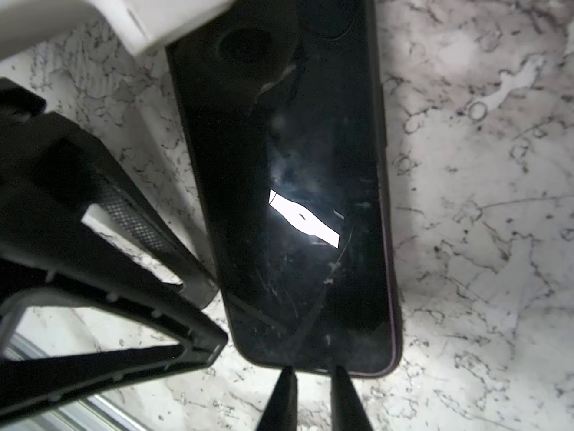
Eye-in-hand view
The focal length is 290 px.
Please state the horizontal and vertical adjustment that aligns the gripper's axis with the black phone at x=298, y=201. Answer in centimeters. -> left 0.5 cm, up 4.4 cm
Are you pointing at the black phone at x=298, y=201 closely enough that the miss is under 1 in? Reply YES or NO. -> NO
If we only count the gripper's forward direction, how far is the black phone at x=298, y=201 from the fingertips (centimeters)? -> approx. 3.6 cm
